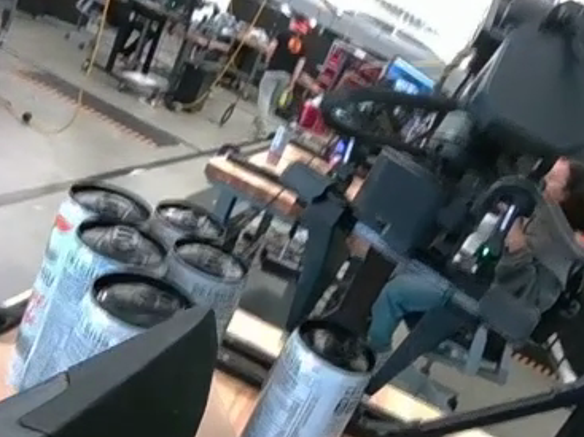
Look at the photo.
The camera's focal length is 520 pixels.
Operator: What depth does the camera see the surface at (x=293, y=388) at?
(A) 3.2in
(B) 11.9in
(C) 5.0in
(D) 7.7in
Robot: (B) 11.9in
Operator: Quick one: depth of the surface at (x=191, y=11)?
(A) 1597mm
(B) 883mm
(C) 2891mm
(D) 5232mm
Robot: (D) 5232mm
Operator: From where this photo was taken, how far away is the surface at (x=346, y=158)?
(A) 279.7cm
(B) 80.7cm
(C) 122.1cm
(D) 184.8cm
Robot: (D) 184.8cm
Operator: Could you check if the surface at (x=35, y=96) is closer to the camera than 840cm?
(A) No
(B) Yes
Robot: (B) Yes
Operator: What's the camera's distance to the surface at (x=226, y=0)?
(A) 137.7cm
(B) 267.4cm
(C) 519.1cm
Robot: (C) 519.1cm
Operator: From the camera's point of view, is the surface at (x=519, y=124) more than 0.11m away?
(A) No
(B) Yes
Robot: (B) Yes
